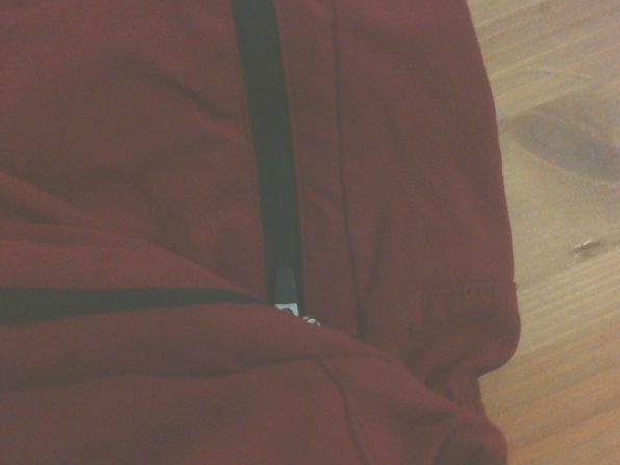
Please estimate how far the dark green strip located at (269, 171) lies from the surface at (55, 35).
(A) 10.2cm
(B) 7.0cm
B

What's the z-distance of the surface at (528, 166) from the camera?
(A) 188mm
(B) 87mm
A

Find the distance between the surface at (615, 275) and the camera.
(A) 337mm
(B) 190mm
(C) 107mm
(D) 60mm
B

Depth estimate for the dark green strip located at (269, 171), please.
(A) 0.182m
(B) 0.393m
A

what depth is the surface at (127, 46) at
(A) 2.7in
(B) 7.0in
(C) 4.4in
B

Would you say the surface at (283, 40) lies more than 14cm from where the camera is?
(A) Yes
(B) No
A

